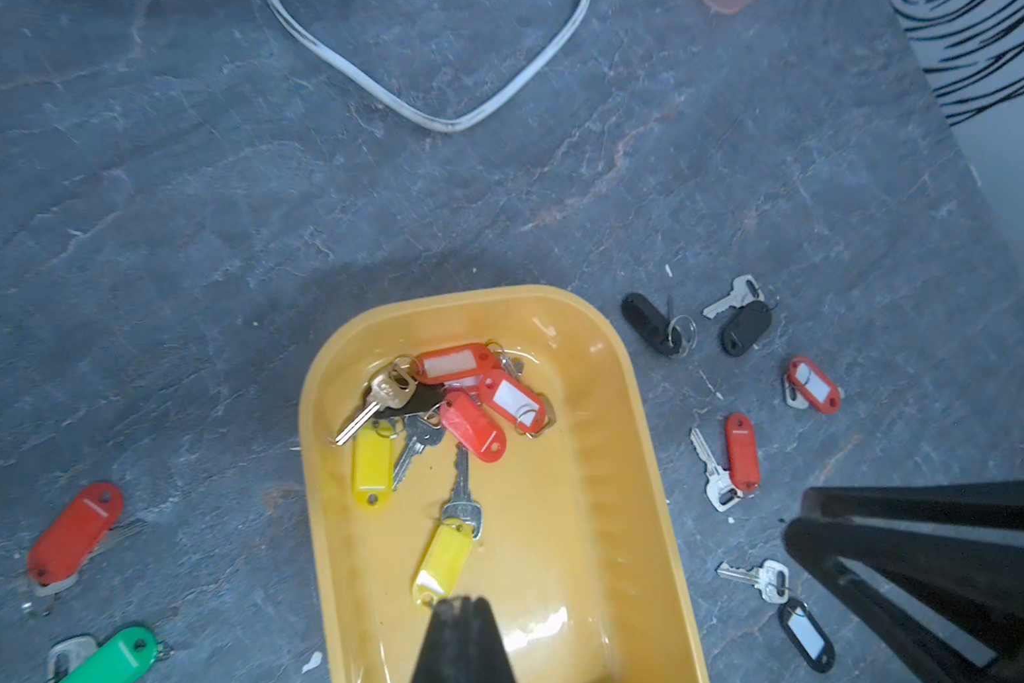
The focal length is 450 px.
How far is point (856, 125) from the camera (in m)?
0.387
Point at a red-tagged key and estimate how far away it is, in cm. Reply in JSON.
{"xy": [73, 537], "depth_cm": 22.1}
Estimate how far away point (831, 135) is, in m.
0.379
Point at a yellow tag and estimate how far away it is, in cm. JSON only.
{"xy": [438, 575], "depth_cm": 25.1}
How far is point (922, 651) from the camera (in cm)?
13.9
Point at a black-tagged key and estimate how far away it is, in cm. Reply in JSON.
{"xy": [751, 319], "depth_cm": 32.5}
